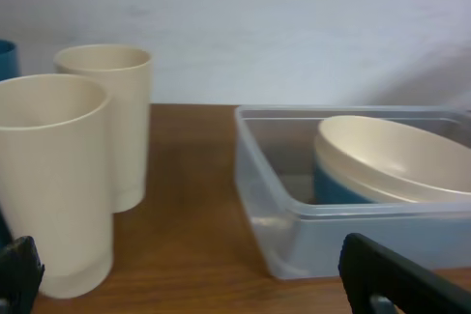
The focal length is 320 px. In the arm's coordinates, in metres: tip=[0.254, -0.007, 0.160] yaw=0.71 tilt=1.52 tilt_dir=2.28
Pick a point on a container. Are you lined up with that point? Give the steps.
Container: at (442, 233)
Where the gripper would land if it went straight down: below the picture
Gap right in the picture: about 0.218 m
Gap up in the picture: about 0.125 m
Picture right, in the arm's axes = (cos(yaw), sin(yaw)) = (cos(0.71), sin(0.71)) = (0.758, 0.652)
Picture up, in the arm's axes = (-sin(yaw), cos(yaw)) = (-0.652, 0.758)
Move = gap right * picture right + gap up * picture up = 0.218 * (0.758, 0.652) + 0.125 * (-0.652, 0.758) = (0.084, 0.237) m
Target = tip + move = (0.254, -0.007) + (0.084, 0.237) = (0.338, 0.230) m
Length of the move = sqrt(0.084^2 + 0.237^2) = 0.251 m
Lined up (within 0.02 m)? 0.251 >= 0.02, so no
